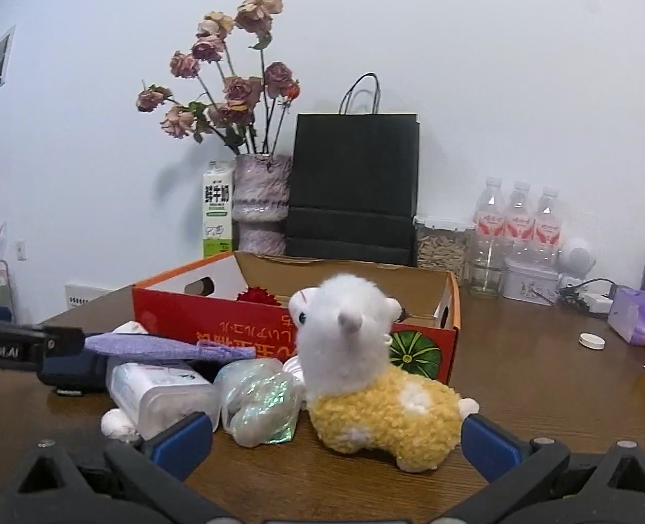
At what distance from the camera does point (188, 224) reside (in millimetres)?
1032

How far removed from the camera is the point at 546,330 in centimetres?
50.0

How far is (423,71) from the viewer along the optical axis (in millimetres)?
767

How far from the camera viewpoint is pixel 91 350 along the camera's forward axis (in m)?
0.250

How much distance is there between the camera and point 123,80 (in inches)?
40.49

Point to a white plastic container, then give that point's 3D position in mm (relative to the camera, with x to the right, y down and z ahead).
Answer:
[157,396], at (-108, 84, 222)

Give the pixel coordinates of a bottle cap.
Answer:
(593,341)

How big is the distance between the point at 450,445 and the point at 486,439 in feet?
0.401

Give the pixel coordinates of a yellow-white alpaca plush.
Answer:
(379, 386)

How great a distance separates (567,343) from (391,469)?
0.376 meters

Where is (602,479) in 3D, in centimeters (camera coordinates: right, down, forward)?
(6.0, 4.3, 5.5)

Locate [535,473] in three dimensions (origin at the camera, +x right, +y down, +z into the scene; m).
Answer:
(0.046, 0.043, 0.063)

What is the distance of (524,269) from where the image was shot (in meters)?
0.651

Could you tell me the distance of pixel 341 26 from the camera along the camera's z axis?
0.803 m

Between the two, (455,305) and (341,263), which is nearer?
(455,305)

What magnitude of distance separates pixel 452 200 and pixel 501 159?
0.478 ft

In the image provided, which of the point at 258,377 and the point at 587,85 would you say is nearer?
the point at 258,377

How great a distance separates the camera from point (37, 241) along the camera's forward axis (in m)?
1.311

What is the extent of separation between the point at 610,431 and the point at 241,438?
32.0cm

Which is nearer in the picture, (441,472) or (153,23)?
(441,472)

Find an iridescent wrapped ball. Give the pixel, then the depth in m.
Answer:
[260, 402], 0.242 m
